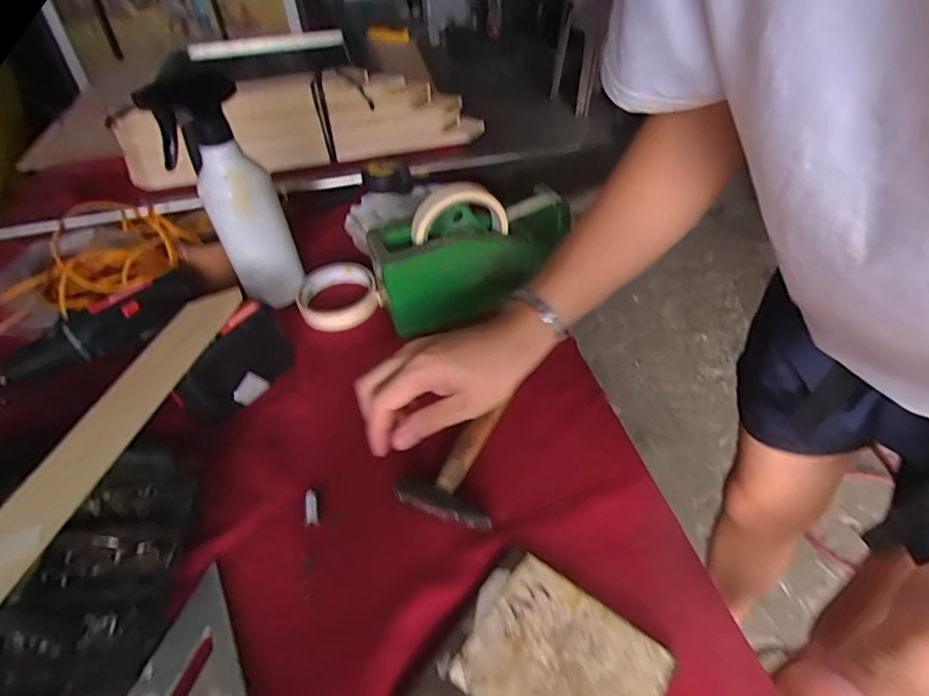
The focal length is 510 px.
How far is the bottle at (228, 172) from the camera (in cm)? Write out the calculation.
Edges: (172, 71), (288, 306)
Real size ≈ 25.1 cm
Apparent size = sqrt((288 - 172)^2 + (306 - 71)^2) = 262 px
Distance = focal length * real size / apparent size = 510 * 25.1 / 262 = 48.9 cm
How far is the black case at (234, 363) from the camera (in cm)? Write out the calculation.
Edges: (187, 413), (279, 324)
Real size ≈ 11.5 cm
Apparent size = sqrt((279 - 187)^2 + (413 - 324)^2) = 128 px
Distance = focal length * real size / apparent size = 510 * 11.5 / 128 = 45.8 cm
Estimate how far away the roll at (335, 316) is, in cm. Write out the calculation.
Edges: (295, 301), (381, 301)
Real size ≈ 9.6 cm
Apparent size = 381 - 295 = 86 px
Distance = focal length * real size / apparent size = 510 * 9.6 / 86 = 56.9 cm
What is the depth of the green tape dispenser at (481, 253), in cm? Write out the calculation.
Edges: (376, 282), (570, 216)
Real size ≈ 20.7 cm
Apparent size = sqrt((570 - 376)^2 + (282 - 216)^2) = 205 px
Distance = focal length * real size / apparent size = 510 * 20.7 / 205 = 51.5 cm
